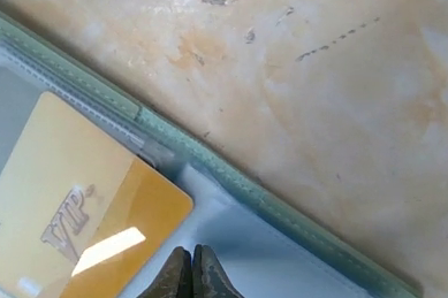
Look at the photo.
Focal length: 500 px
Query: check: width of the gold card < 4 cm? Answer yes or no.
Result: no
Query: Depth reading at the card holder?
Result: 15.4 cm
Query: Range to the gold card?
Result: 15.9 cm
